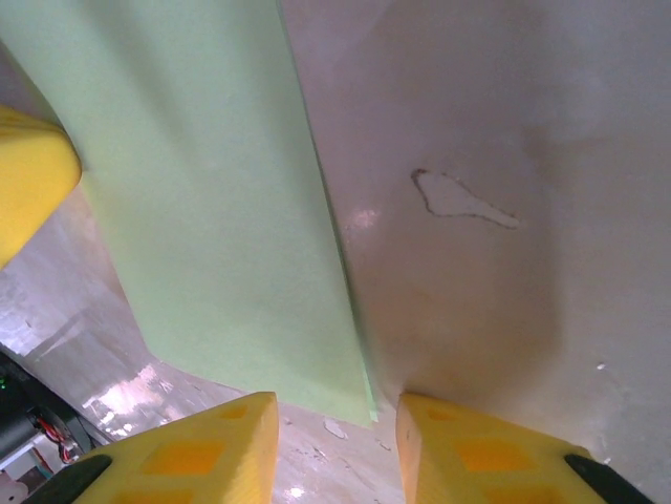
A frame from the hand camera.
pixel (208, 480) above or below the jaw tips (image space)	below
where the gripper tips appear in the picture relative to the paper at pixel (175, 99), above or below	below
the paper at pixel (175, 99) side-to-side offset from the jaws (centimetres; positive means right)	-3.4
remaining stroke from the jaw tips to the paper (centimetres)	2.4
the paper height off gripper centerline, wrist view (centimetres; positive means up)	6.5
